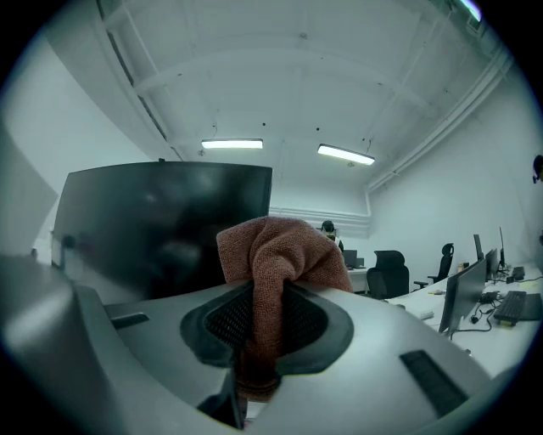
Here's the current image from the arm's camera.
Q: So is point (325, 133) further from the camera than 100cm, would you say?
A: yes
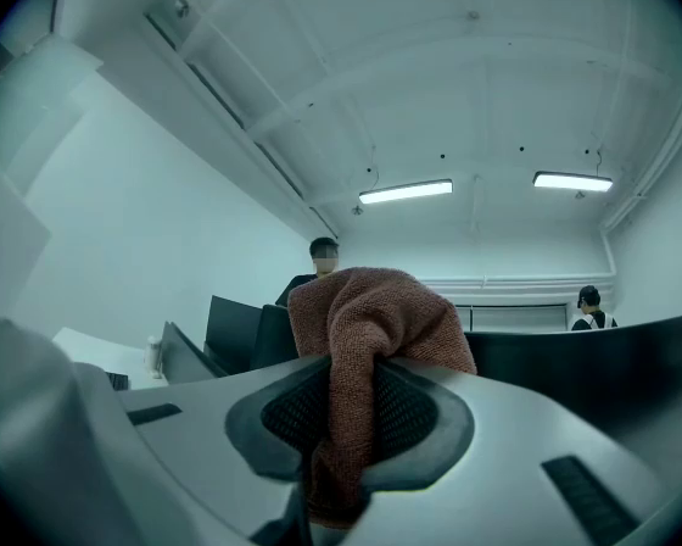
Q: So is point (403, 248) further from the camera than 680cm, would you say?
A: no
